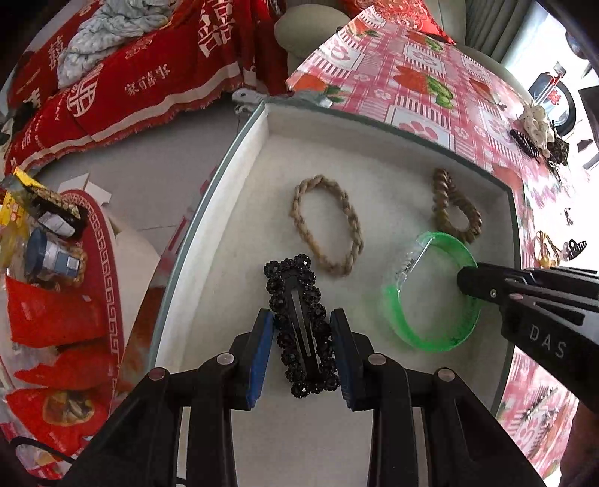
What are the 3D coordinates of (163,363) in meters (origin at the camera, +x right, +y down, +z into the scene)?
(-0.076, 0.059, 0.100)

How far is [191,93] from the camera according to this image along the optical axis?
65.1 centimetres

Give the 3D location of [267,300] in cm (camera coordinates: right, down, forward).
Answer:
(-2.0, 2.6, 13.2)

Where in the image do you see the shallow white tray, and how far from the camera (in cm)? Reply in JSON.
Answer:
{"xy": [240, 157], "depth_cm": 13.4}

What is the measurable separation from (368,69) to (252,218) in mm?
240

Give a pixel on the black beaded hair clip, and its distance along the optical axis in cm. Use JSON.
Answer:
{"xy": [300, 330], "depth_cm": 11.7}

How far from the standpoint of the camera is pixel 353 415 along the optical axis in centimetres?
11.3

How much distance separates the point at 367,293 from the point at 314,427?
0.089m

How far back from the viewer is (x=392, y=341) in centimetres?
12.5

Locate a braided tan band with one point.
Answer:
(326,221)

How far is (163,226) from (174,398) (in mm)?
812

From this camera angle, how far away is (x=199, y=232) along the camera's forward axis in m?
0.116

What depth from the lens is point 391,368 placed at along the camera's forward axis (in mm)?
68

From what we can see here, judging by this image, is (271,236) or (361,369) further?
(271,236)

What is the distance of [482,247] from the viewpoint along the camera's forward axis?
0.142m

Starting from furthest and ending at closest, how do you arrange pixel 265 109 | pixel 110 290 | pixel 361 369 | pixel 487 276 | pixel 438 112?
pixel 110 290
pixel 438 112
pixel 265 109
pixel 487 276
pixel 361 369

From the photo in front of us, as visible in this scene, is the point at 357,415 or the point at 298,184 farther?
the point at 298,184

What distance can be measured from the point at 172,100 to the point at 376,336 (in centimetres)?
102.1

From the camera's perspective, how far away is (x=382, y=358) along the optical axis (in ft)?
0.246

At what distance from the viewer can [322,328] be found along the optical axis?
11.7 centimetres
